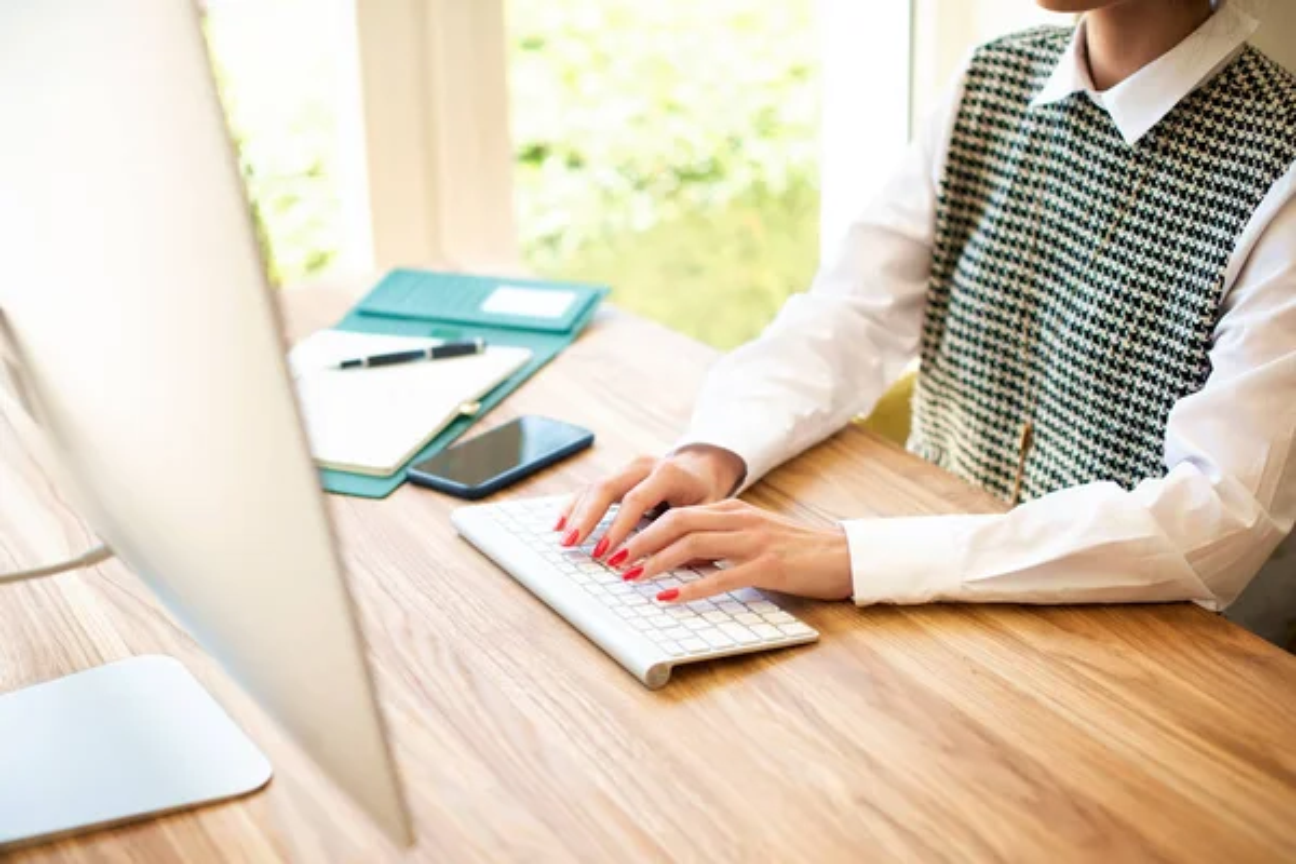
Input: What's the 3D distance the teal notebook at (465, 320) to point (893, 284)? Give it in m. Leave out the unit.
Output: 0.37
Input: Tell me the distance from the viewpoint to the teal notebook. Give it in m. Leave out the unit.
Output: 1.98
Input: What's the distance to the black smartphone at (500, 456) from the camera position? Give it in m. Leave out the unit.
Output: 1.73
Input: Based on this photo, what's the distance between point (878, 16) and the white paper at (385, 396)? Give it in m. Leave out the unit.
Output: 0.86
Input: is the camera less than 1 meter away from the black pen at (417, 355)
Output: Nope
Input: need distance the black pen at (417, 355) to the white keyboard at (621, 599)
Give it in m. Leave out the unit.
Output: 0.45
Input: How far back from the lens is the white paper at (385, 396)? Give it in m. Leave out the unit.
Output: 1.82
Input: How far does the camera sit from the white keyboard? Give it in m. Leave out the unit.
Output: 1.52
